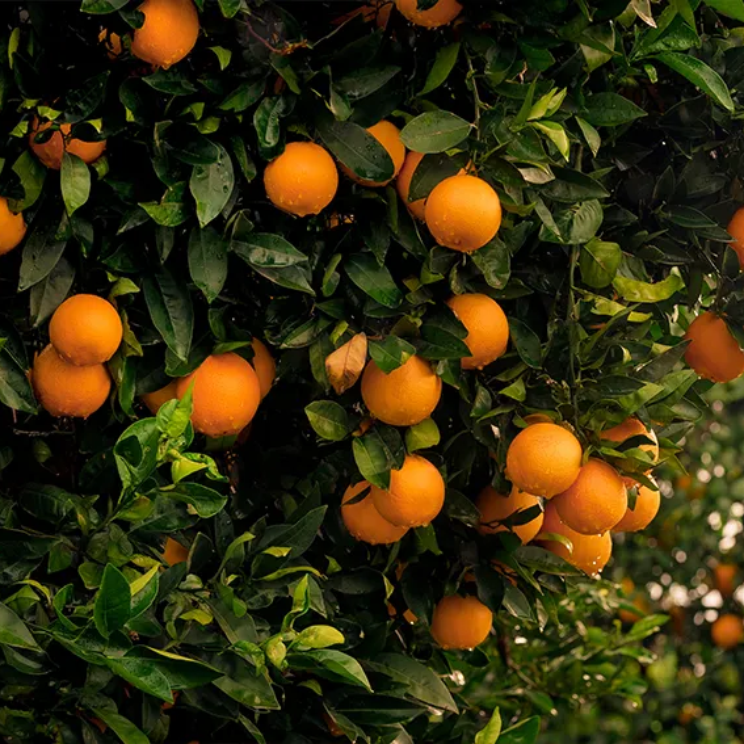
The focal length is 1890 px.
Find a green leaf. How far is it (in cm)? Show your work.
Position in the image: (700, 76)
Edge pixels: (665, 53), (734, 103)
Apparent size = sqrt((734 - 665)^2 + (103 - 53)^2) = 85 px
Actual size: about 7.8 cm
Depth = focal length * actual size / apparent size = 1890 * 7.8 / 85 = 173.4 cm
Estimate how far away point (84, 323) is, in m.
1.703
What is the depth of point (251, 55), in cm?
173.1
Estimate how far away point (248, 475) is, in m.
1.894
